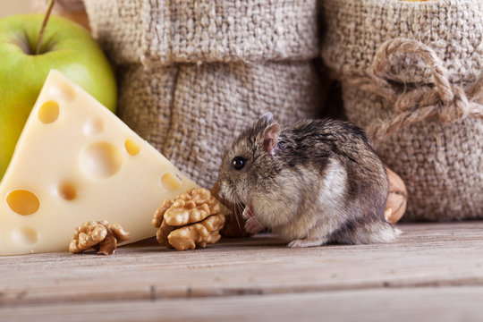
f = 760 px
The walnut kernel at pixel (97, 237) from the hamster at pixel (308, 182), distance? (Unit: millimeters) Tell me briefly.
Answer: They're about 93 millimeters apart.
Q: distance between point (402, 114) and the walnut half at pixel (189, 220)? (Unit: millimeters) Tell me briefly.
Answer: Just about 117 millimeters.
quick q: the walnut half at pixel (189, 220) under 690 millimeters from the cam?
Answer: yes
